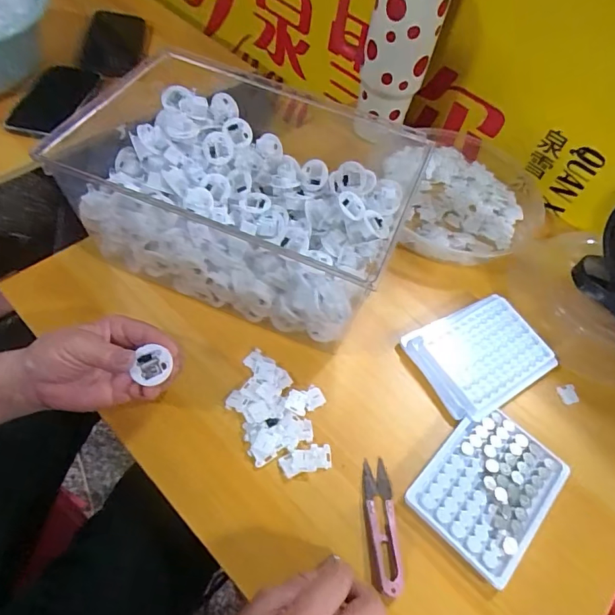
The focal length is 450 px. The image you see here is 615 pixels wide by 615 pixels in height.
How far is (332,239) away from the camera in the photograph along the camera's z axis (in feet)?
1.519

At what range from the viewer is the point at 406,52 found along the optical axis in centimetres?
55.2

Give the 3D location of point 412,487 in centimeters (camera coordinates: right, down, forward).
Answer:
(9.0, 15.5, 39.0)

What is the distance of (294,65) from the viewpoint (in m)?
0.819

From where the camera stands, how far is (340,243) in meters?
0.459

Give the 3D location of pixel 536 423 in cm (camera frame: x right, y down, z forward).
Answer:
(22.8, 11.5, 45.1)

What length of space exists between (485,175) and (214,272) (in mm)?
419

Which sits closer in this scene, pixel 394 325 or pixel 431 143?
pixel 394 325

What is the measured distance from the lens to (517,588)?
0.368 meters

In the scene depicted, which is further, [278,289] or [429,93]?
[429,93]

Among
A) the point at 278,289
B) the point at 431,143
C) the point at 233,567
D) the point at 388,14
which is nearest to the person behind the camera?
the point at 233,567

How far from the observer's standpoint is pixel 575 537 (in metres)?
0.405

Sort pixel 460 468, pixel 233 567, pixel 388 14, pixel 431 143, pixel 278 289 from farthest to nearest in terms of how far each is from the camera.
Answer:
pixel 431 143 → pixel 388 14 → pixel 278 289 → pixel 460 468 → pixel 233 567

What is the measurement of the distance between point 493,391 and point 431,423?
0.068m

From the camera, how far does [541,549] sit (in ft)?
1.290

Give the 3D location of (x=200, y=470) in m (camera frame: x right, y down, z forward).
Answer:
(-0.090, 0.137, 0.383)

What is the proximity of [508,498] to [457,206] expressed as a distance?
1.197 ft

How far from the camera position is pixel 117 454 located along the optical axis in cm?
89.1

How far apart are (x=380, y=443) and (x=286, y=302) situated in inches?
6.17

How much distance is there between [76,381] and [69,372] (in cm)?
1.7

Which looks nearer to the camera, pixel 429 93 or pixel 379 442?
pixel 379 442

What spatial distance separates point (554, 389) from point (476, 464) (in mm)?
134

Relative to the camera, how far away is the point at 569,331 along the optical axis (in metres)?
0.524
